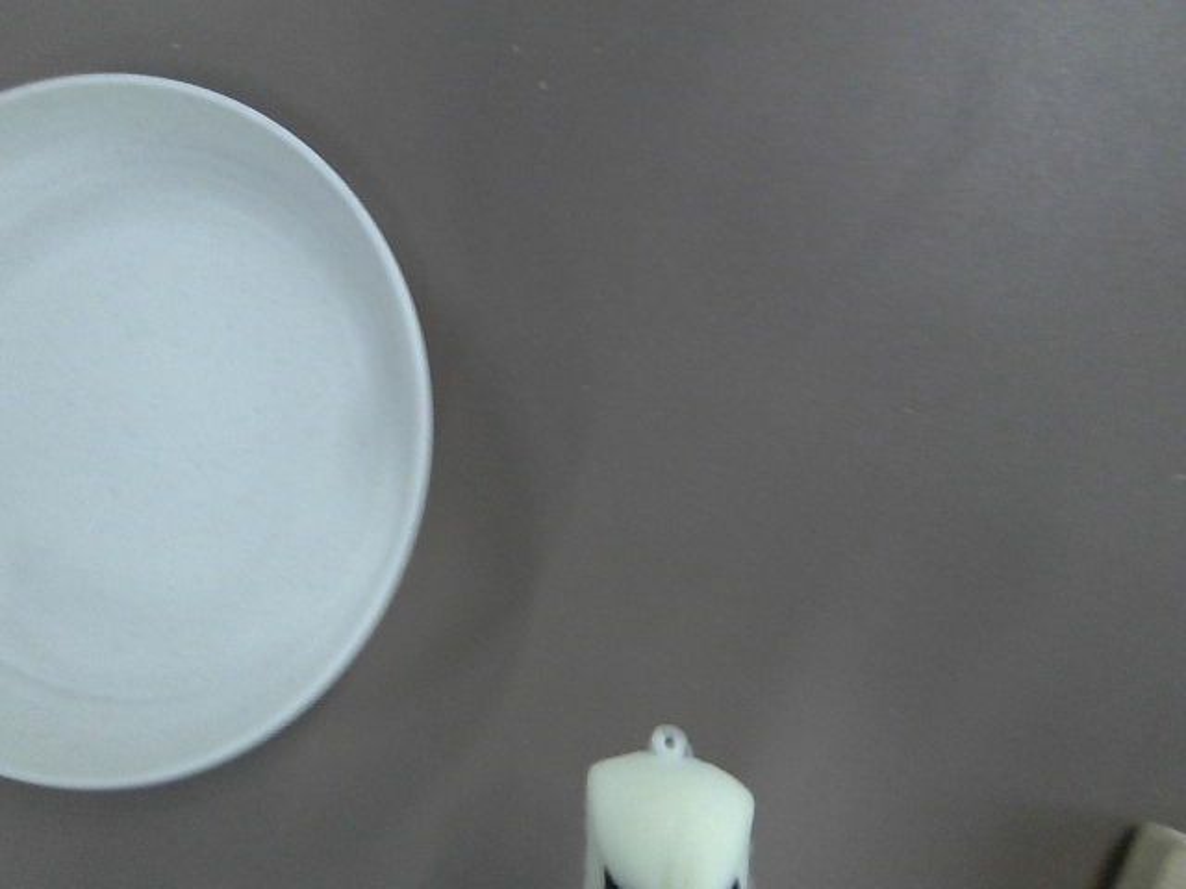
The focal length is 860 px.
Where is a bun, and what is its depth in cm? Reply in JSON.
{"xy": [669, 825], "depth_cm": 13.9}
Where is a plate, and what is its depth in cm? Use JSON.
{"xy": [188, 426], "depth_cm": 26.6}
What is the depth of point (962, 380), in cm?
24.9
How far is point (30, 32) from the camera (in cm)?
28.5
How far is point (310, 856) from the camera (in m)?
0.258
